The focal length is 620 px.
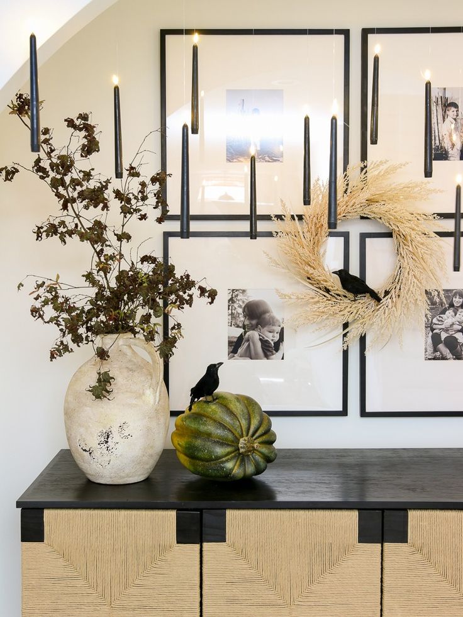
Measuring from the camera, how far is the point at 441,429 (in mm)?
2004

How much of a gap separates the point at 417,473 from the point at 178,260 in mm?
944

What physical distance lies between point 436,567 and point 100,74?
5.58 ft

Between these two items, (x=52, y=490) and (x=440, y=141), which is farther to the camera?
(x=440, y=141)

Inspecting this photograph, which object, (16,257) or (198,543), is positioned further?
(16,257)

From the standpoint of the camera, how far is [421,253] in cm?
189

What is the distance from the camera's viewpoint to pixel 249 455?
61.2 inches

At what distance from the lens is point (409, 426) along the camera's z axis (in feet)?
6.57

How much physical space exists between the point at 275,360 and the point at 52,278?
0.76 metres

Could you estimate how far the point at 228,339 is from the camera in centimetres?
198

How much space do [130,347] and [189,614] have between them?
2.17ft

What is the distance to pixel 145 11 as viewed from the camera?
196cm

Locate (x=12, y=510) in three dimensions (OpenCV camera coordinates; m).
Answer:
(-0.71, 0.65, 2.01)

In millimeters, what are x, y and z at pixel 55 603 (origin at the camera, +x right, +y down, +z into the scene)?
(-415, 696, 1462)

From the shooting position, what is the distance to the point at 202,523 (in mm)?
1456

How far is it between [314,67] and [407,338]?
35.8 inches

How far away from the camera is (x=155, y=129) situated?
77.7 inches

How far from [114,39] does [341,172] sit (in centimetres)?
84

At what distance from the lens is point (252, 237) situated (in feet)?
5.24

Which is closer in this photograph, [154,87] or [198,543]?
[198,543]

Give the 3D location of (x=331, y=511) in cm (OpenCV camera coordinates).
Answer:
(24, 48, 145)
